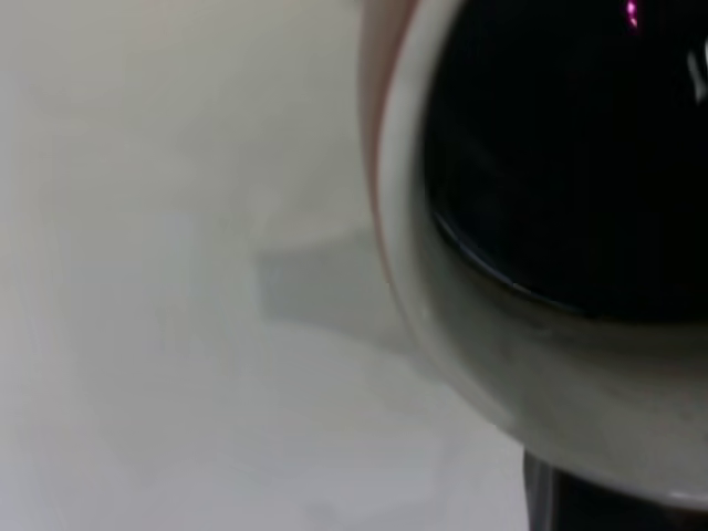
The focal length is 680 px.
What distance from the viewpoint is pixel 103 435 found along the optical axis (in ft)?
0.74

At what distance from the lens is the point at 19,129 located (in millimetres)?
180

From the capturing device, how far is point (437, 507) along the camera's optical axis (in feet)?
0.72

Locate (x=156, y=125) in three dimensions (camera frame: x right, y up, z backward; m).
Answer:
(-0.053, 0.038, -0.175)

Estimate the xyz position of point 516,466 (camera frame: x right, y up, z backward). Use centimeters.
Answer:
(4.8, -6.0, -21.2)

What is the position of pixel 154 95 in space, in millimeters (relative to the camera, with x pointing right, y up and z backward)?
(-52, 45, -172)

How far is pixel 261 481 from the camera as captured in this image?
0.23 metres

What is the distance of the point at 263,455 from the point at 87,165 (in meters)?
0.10

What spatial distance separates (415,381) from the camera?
0.20 m

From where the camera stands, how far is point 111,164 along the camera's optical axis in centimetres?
18.1

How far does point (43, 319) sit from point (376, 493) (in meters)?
0.12

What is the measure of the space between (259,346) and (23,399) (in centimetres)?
8.4

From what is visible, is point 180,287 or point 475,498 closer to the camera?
point 180,287

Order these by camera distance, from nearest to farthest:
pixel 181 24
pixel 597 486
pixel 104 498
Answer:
1. pixel 597 486
2. pixel 181 24
3. pixel 104 498

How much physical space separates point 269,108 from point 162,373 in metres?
0.09

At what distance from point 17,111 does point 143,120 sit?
0.112 ft

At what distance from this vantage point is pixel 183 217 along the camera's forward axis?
18.6 cm

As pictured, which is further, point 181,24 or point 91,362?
point 91,362

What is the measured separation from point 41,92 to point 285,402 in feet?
0.36

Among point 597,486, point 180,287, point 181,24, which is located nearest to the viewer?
point 597,486

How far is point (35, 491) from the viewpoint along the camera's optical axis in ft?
0.79

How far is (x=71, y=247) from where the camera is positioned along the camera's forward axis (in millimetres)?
194

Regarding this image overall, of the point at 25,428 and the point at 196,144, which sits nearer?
the point at 196,144
